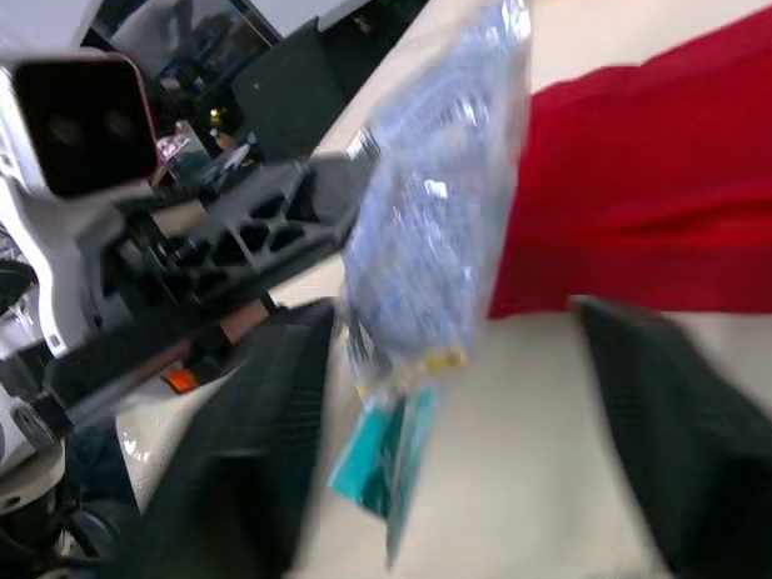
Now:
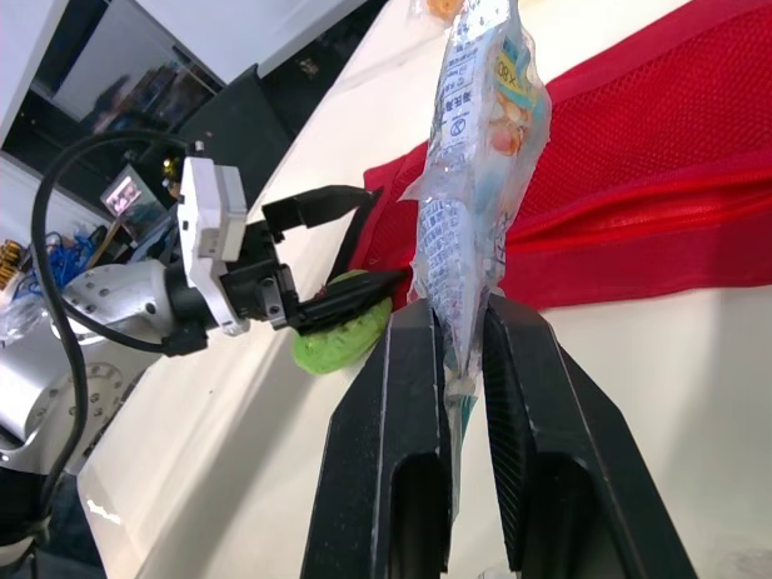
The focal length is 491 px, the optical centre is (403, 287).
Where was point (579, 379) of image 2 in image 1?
on the gripper
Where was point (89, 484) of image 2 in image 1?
[123, 423]
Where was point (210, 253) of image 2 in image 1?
moved
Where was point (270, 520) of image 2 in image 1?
hidden
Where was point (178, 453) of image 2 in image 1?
hidden
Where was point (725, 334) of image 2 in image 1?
out of view
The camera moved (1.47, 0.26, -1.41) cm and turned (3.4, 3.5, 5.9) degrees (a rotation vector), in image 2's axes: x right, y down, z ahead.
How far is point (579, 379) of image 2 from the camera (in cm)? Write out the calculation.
In image 1: it moves with the camera, so can't triangulate
Depth by eye: about 6.8 cm
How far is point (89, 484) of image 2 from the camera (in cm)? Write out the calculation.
In image 1: (123, 423)
Lens distortion: small
Corrected for the turn = (123, 423) rotated by (-3.4, -3.5, -5.9) degrees = (94, 492)
Parallax in y = 492 - 484 = 8 px, too small to triangulate
Depth by eye: about 54.1 cm
